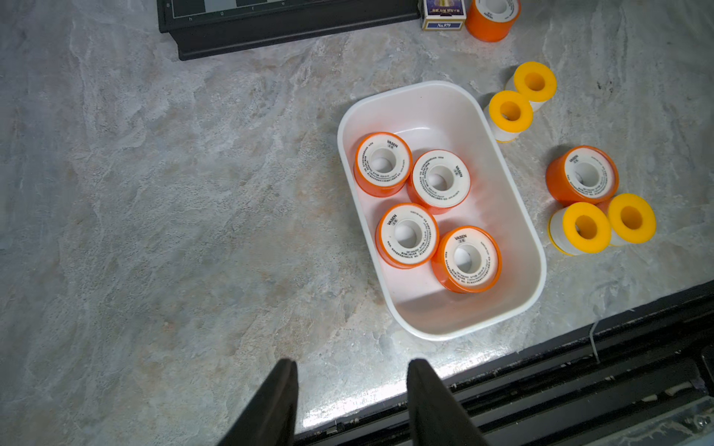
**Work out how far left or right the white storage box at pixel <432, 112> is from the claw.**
right by 9.9cm

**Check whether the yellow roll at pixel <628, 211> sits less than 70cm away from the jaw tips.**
yes

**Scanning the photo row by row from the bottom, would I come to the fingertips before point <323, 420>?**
no

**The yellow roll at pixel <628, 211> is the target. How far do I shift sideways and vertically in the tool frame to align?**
right by 33.5cm / down by 3.3cm

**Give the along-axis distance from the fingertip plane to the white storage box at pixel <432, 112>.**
27.6cm

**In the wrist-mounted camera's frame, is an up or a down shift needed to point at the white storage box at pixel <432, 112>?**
up

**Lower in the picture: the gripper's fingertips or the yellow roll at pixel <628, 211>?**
the gripper's fingertips

